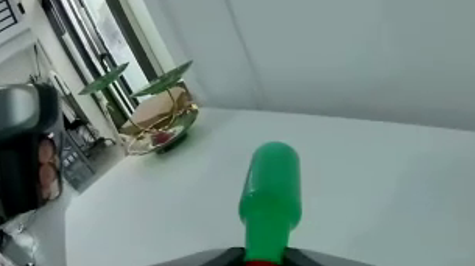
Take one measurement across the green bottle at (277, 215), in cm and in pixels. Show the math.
Real size ~ 3.2 cm
Edge pixels: (239, 215), (301, 215)
Size in the image = 301 - 239 = 62 px
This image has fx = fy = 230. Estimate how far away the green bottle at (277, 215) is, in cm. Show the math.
Depth = focal length * real size / size in the image = 230 * 3.2 / 62 = 11.9 cm
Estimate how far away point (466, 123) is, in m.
0.421
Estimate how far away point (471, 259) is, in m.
0.176
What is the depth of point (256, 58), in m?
0.664
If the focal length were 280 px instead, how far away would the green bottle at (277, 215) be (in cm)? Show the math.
Depth = focal length * real size / size in the image = 280 * 3.2 / 62 = 14.5 cm
